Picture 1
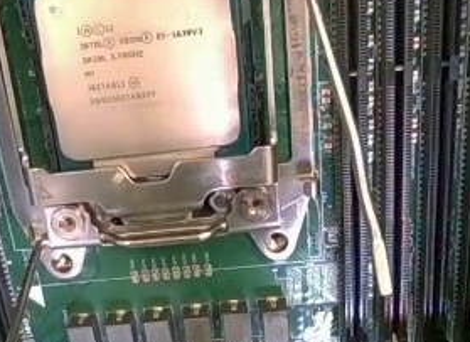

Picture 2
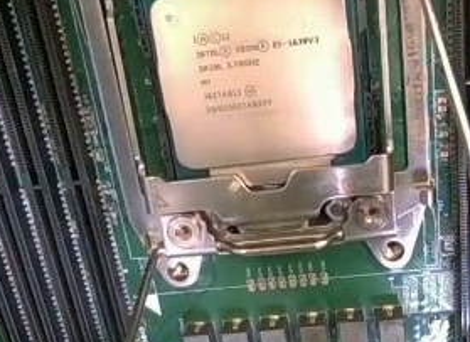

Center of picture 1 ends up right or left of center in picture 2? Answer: Right
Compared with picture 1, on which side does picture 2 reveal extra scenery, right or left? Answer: Left
